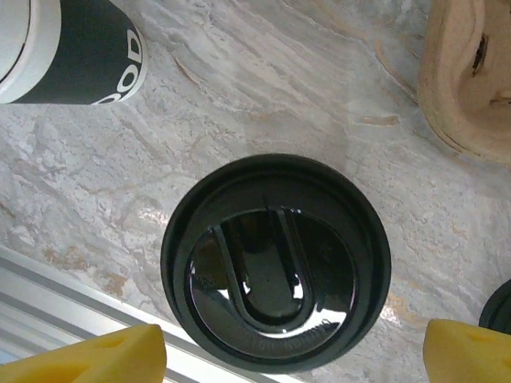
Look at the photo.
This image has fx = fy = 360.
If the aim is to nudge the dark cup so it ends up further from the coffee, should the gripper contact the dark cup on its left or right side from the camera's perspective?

Right

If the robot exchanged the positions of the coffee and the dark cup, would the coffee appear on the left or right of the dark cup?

Left

